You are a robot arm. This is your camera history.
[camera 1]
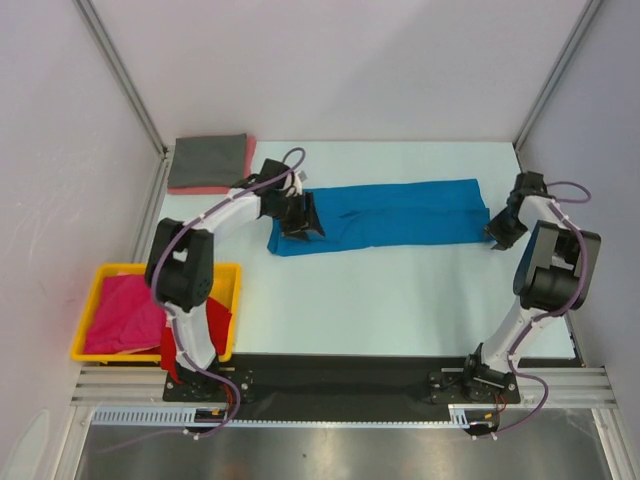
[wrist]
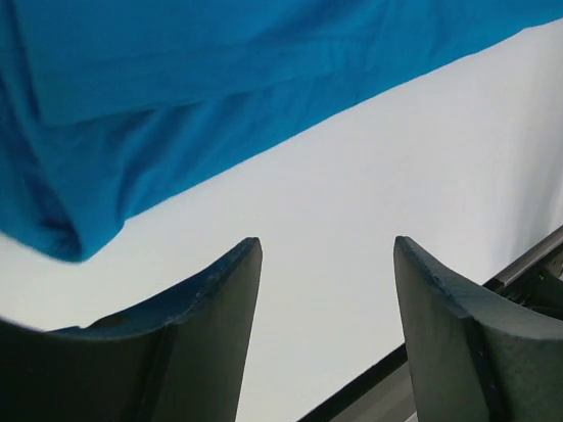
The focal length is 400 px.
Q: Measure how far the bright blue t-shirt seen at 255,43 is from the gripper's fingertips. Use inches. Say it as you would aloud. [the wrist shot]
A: Four inches
